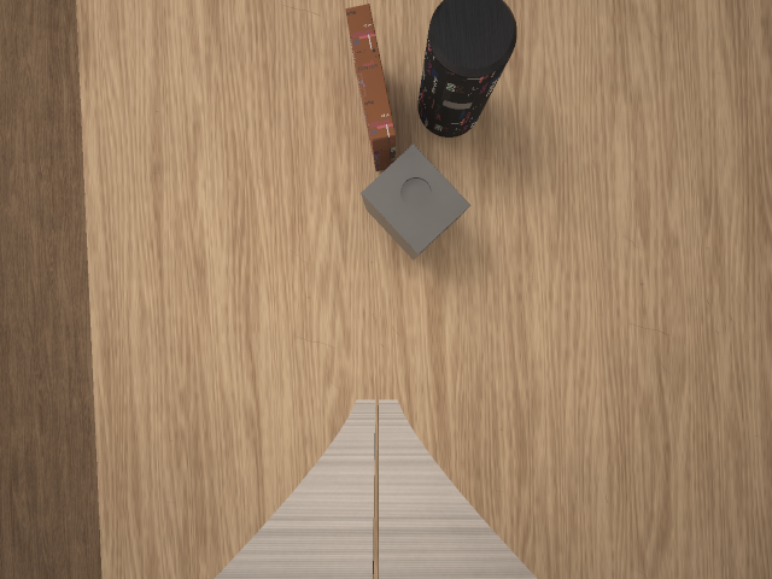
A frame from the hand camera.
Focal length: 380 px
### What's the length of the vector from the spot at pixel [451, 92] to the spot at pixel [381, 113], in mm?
~59 millimeters.

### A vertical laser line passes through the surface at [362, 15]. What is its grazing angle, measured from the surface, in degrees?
~90°.

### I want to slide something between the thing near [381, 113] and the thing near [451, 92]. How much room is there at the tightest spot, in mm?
~35 millimeters.

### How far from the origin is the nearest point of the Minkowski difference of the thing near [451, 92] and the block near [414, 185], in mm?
~44 millimeters.

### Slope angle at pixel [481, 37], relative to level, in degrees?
~0°.

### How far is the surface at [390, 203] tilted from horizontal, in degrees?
~0°.

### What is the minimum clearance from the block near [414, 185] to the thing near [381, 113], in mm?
~11 millimeters.

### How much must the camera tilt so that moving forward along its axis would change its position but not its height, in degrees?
~89°.

